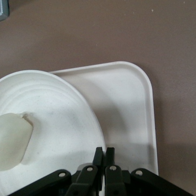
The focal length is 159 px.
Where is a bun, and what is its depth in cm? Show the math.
Pixel: (9, 141)
Opposite edges: (8, 113), (8, 170)
Apparent span = 170 - 113 = 57 px
Physical span ≈ 6.0 cm
Depth = focal length × physical span / apparent span = 159 × 6.0 / 57 = 16.7 cm
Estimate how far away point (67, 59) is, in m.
0.196
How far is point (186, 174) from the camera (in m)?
0.153
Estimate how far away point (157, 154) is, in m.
0.161
